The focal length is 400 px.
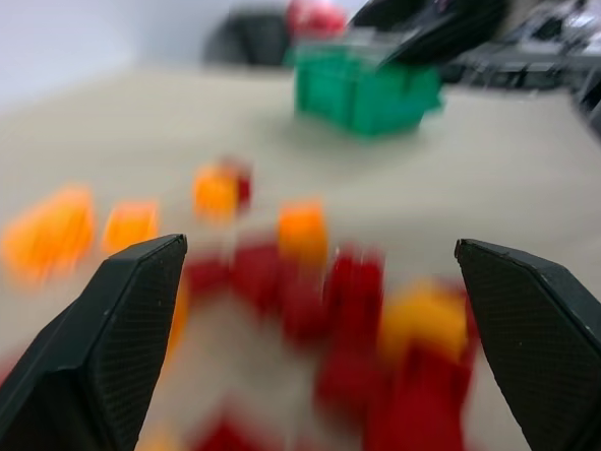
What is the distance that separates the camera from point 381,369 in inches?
6.98

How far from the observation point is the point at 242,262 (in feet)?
0.780

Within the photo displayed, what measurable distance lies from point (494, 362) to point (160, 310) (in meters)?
0.071

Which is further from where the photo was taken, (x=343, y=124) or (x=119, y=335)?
(x=343, y=124)

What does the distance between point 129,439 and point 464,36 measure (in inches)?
10.70

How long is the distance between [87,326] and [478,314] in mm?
80

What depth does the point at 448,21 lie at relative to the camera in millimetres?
243

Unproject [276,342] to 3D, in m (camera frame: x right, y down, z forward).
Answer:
(-0.013, 0.063, 0.214)

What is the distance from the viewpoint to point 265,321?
22.5cm

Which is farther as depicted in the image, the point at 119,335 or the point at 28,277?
the point at 28,277

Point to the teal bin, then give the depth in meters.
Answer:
[365,98], 0.470 meters

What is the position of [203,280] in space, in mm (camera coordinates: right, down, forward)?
(-57, 32, 234)

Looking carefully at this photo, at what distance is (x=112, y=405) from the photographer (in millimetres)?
62

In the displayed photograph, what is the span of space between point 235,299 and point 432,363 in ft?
0.397

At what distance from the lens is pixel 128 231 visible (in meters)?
0.264

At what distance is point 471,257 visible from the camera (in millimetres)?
99

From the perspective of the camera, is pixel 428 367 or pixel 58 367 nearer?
pixel 58 367

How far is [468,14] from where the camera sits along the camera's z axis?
239 millimetres
